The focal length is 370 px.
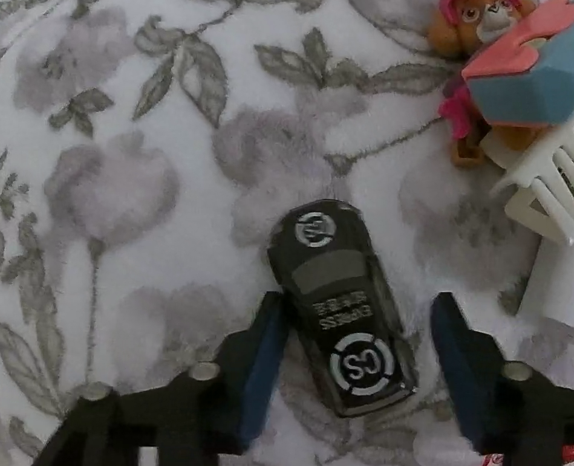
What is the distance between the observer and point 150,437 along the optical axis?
0.071 meters

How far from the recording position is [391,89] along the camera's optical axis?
136 millimetres

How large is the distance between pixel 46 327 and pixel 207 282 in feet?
0.267

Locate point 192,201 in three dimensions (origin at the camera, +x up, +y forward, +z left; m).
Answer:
(0.011, 0.136, 0.036)

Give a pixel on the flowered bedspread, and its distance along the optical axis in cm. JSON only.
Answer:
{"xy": [116, 94], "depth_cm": 14.3}

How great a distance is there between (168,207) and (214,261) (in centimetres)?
2.7

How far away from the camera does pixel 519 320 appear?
0.407ft

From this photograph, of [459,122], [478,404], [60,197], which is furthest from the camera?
[60,197]

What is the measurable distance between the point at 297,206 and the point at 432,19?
0.104 m

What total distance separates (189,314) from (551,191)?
5.01 inches

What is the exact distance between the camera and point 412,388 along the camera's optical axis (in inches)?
4.02

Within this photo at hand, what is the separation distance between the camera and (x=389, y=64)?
138 mm

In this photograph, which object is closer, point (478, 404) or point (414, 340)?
point (478, 404)

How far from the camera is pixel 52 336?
0.440ft

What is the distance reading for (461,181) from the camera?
131mm

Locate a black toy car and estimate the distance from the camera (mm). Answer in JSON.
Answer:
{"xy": [343, 312], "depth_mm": 101}

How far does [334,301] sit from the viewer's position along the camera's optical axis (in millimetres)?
102

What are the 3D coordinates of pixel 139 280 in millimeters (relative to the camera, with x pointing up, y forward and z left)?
(-19, 134, 57)

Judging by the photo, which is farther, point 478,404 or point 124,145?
point 124,145
